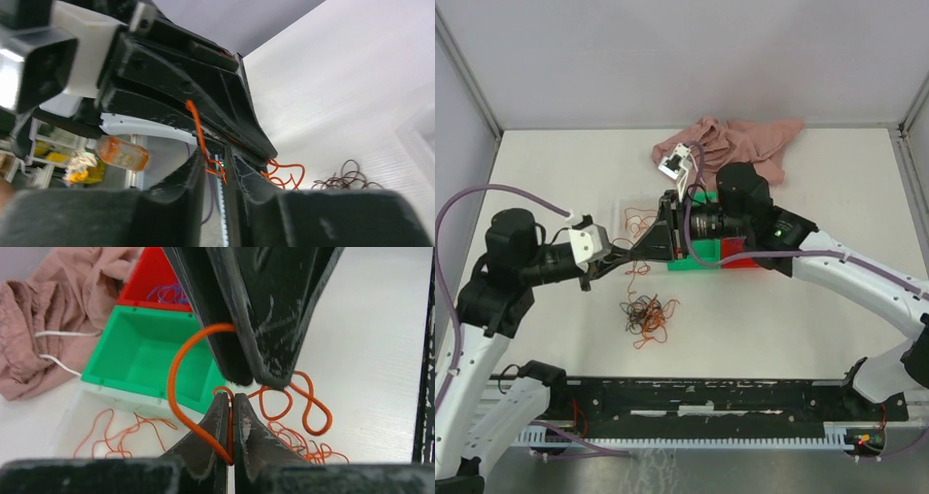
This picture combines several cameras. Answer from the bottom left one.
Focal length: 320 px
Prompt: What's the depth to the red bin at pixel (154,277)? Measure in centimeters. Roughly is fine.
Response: I'd say 52 cm.

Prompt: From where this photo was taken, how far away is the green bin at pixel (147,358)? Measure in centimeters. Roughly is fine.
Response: 51 cm from the camera.

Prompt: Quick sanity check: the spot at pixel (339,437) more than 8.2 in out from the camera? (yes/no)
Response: yes

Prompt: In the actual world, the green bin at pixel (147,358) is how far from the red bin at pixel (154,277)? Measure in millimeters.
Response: Approximately 134 mm.

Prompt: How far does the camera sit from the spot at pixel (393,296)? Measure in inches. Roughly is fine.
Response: That's 17 in.

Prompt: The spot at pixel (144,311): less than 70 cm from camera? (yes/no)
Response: yes

